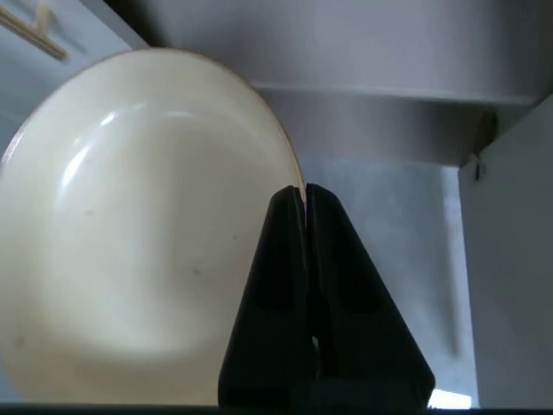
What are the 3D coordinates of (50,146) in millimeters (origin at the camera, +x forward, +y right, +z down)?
(180, -109, -29)

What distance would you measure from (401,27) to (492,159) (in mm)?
220

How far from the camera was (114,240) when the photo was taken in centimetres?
18.6

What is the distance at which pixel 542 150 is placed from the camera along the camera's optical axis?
1.205 feet

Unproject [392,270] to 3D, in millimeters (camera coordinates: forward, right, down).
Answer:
(763, 235, 127)

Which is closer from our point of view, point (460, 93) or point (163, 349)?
point (163, 349)

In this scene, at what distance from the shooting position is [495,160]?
19.35 inches

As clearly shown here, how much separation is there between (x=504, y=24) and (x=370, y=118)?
308 mm

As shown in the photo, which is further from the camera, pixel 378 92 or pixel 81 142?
pixel 378 92

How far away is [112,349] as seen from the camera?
17.6 cm

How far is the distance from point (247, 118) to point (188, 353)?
0.360ft

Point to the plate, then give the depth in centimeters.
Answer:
(127, 231), 18.6 centimeters

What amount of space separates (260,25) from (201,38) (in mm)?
79

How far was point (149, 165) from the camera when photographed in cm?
18.4

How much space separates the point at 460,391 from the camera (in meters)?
0.73

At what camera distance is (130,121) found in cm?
18.4

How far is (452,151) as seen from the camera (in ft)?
2.18
